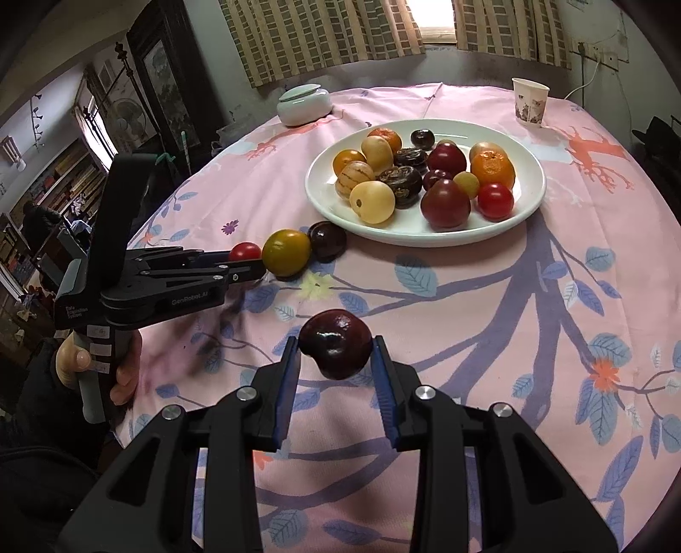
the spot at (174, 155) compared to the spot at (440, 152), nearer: The spot at (440, 152).
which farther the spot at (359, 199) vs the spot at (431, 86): The spot at (431, 86).
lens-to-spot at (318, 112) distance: 52.9 cm.
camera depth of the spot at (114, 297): 10.5 cm.
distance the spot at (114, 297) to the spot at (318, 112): 58.9 cm.
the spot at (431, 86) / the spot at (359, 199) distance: 58.2 cm.
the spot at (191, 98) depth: 116.0 cm.
